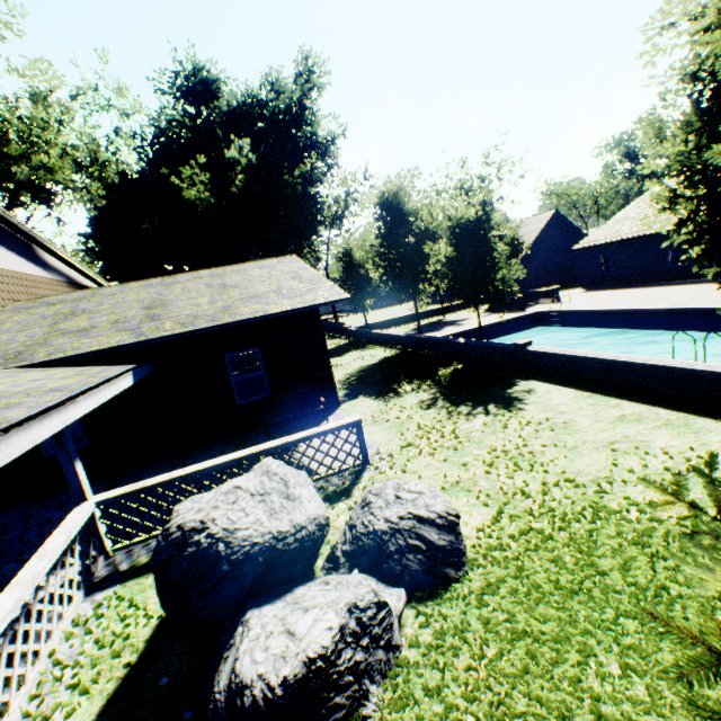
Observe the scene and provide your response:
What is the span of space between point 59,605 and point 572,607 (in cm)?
636

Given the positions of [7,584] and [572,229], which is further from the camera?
[572,229]

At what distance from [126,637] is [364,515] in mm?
3257

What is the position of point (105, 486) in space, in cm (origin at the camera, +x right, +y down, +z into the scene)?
(-667, 329, 943)

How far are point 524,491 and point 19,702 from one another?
6.64 m

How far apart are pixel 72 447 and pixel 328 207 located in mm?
41579

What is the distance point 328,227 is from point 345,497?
1715 inches

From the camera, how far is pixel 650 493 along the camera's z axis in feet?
16.7

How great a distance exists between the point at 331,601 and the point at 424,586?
1.20m

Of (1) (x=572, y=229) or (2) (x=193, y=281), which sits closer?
(2) (x=193, y=281)

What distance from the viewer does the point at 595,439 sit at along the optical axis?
6.79 metres

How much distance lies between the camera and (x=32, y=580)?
4199 millimetres

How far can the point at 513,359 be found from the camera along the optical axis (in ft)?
39.7

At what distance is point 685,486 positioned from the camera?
237cm

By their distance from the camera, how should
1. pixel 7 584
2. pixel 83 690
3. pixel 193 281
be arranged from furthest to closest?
pixel 193 281, pixel 7 584, pixel 83 690

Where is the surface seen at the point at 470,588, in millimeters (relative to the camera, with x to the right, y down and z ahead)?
(1262, 2620, 4141)

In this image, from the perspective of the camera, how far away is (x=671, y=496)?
2.38 m

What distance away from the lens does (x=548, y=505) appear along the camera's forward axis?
5.24 metres

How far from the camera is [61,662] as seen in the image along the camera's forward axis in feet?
14.1

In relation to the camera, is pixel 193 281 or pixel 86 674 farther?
pixel 193 281

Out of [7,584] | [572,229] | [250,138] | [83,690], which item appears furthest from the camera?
[250,138]

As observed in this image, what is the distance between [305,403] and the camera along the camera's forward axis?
11656 mm

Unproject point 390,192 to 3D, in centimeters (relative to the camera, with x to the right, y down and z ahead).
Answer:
(153, -861, 1842)
